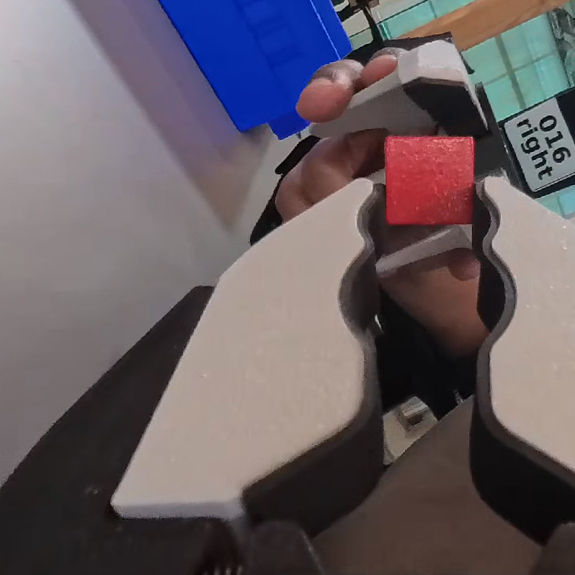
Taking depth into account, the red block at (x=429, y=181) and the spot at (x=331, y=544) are 23.2 cm apart.
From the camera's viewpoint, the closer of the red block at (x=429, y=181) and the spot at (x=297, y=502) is the spot at (x=297, y=502).
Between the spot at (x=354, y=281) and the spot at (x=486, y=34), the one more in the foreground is the spot at (x=354, y=281).
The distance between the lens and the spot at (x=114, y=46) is 35.3 cm.
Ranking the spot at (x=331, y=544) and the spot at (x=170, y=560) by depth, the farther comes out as the spot at (x=331, y=544).
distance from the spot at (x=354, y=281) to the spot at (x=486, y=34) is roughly 303.9 cm
